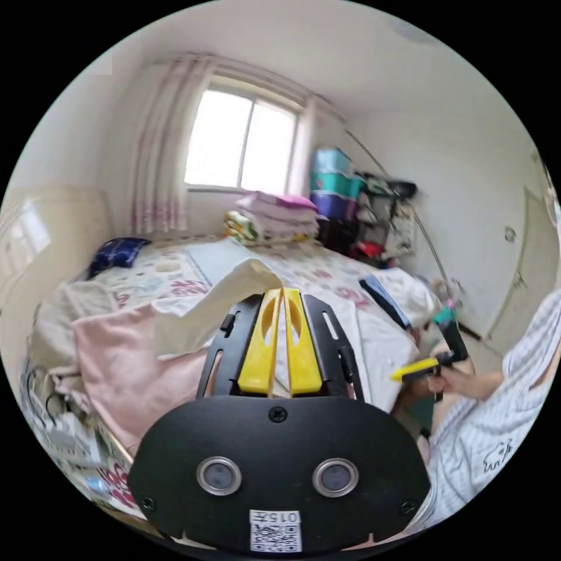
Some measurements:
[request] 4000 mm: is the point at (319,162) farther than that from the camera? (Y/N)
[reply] N.
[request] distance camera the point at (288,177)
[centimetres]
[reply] 264.4 cm.
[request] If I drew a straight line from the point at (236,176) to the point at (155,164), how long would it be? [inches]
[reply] 48.2 in.
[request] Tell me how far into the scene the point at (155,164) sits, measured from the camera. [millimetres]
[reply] 1267 mm.
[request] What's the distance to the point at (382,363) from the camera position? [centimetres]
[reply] 55.1 cm.
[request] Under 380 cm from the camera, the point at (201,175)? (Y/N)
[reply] Y.
